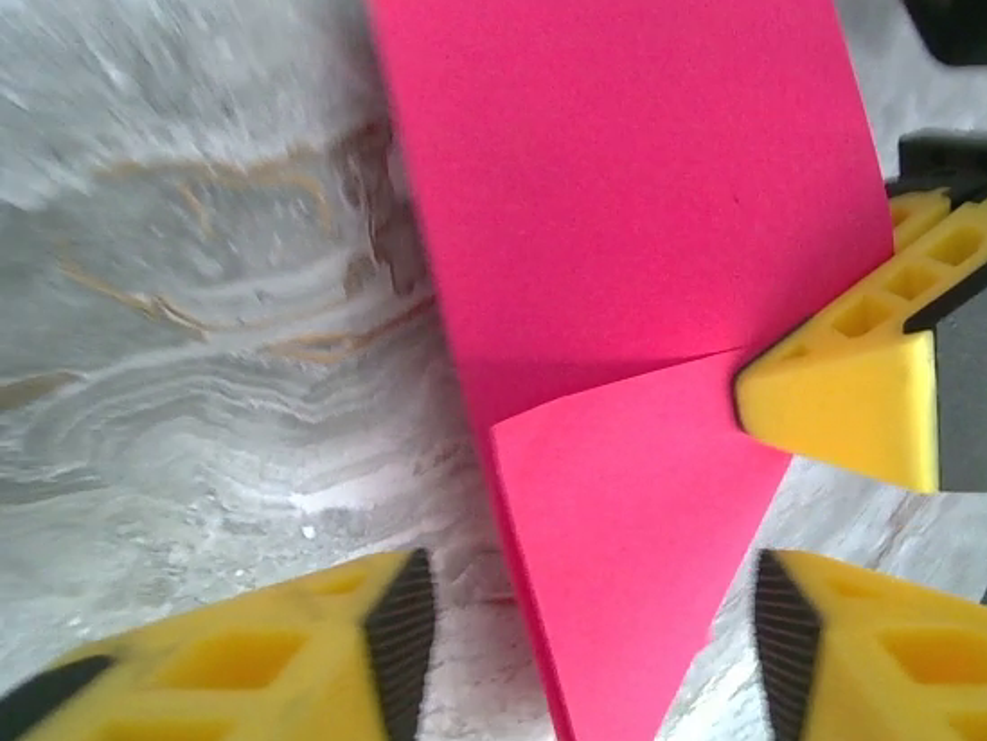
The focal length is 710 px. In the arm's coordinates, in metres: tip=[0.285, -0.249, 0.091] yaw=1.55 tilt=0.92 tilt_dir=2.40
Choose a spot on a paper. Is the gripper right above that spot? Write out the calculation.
Paper: at (637, 139)
Spot straight below the gripper: (352, 540)
Offset right in the image ≈ 0.030 m
Offset up in the image ≈ 0.082 m
Image right, in the arm's axes = (cos(yaw), sin(yaw)) = (cos(1.55), sin(1.55)) = (0.021, 1.000)
Image up, in the arm's axes = (-sin(yaw), cos(yaw)) = (-1.000, 0.021)
Move = offset right · image right + offset up · image up = 0.030 · (0.021, 1.000) + 0.082 · (-1.000, 0.021) = (-0.081, 0.032) m
Goal = tip + move = (0.285, -0.249) + (-0.081, 0.032) = (0.204, -0.217) m
Distance to move = √((-0.081)² + 0.032²) = 0.087 m
Lined up (within 0.02 m)? 0.087 ≥ 0.02, so no
